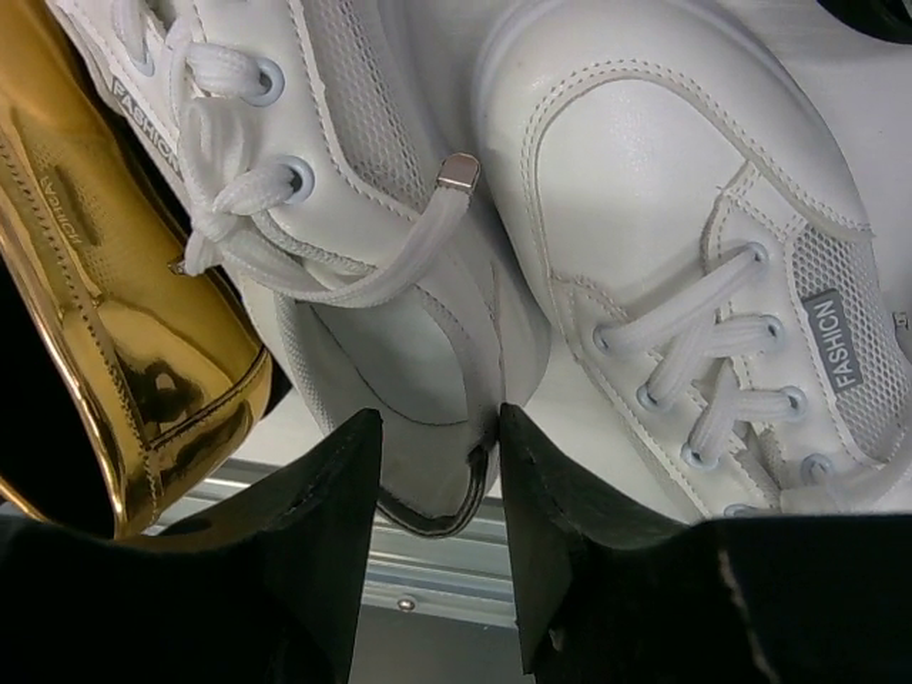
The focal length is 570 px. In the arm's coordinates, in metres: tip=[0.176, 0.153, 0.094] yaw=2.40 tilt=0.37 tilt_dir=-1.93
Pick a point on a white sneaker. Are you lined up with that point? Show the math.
White sneaker: at (673, 185)
Spot straight below the gripper: (447, 387)
Error right in the picture ~ 0.055 m
Error up in the picture ~ 0.056 m
Picture right, in the arm's axes = (cos(yaw), sin(yaw)) = (cos(2.40), sin(2.40)) = (-0.737, 0.675)
Picture up, in the arm's axes = (-sin(yaw), cos(yaw)) = (-0.675, -0.737)
Move = error right * picture right + error up * picture up = 0.055 * (-0.737, 0.675) + 0.056 * (-0.675, -0.737) = (-0.078, -0.004) m
Goal = tip + move = (0.176, 0.153) + (-0.078, -0.004) = (0.098, 0.149) m
Length of the move = sqrt((-0.078)**2 + (-0.004)**2) = 0.078 m
Lined up (within 0.02 m)? 0.078 >= 0.02, so no
